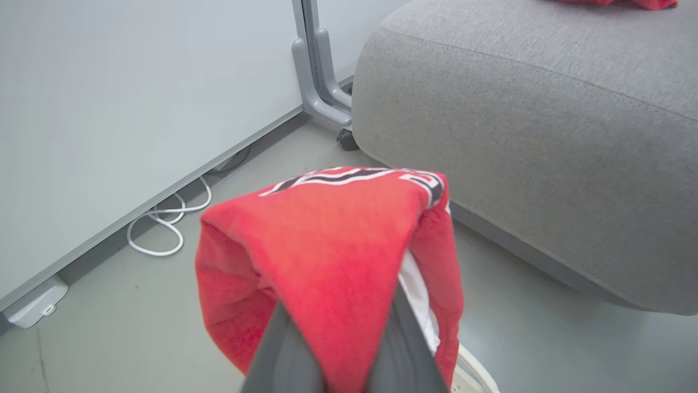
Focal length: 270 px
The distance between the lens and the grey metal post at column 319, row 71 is 72.0 centimeters.
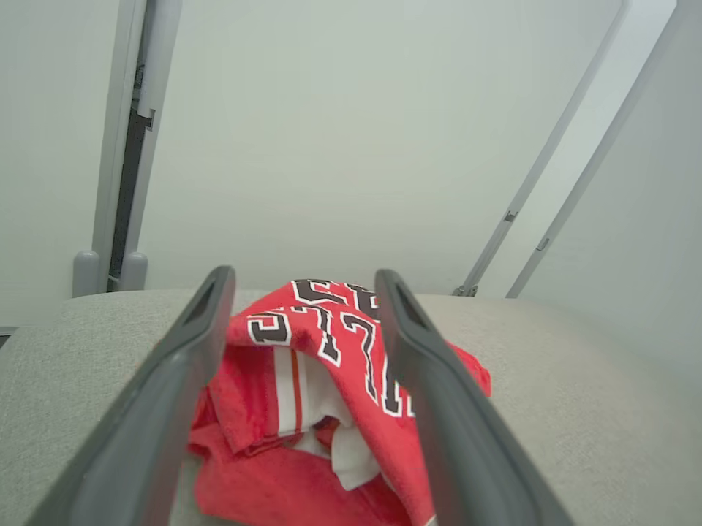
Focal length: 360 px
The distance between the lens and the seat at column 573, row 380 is 51.2 centimeters.
